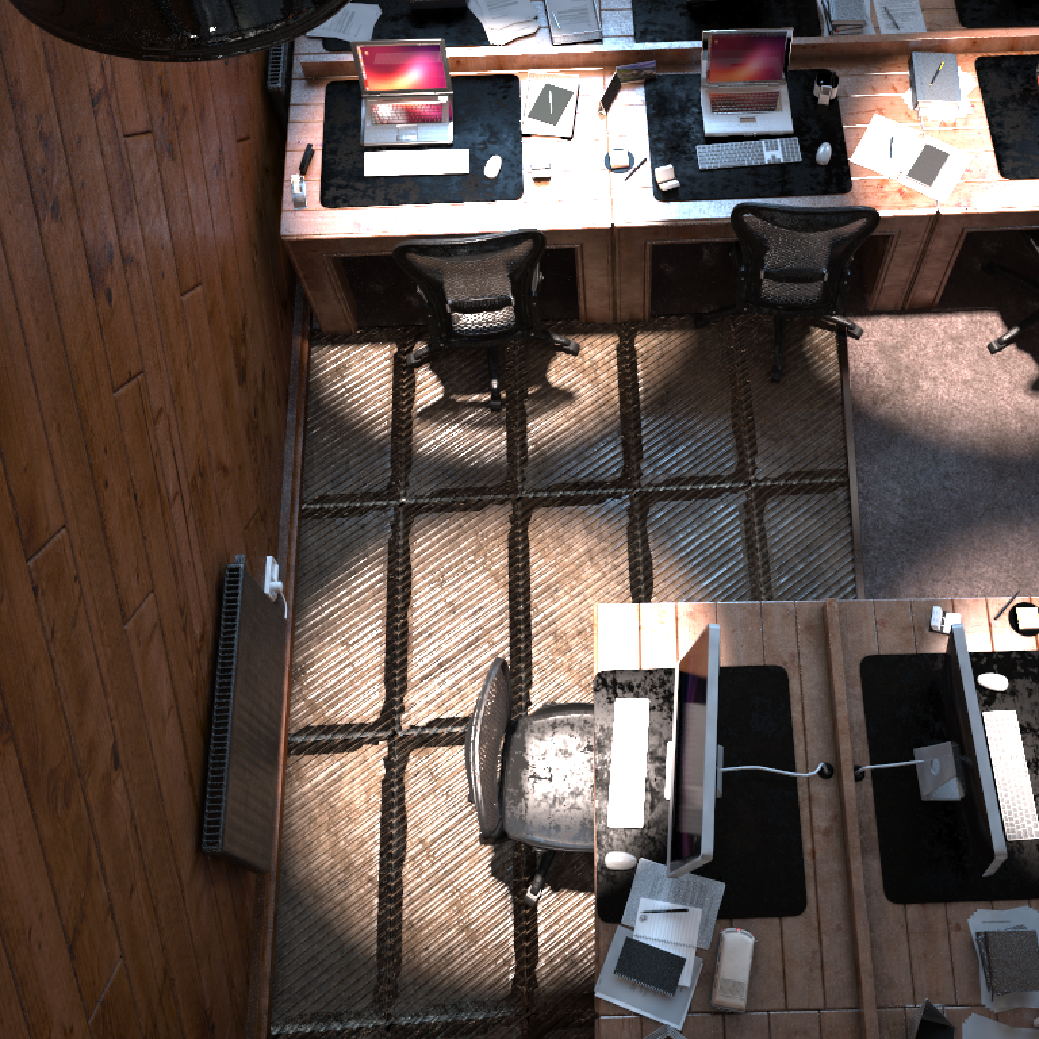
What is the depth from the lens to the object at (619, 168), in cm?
510.7
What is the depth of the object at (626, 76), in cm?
524.2
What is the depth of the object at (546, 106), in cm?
519.8
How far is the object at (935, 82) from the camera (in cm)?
528.6
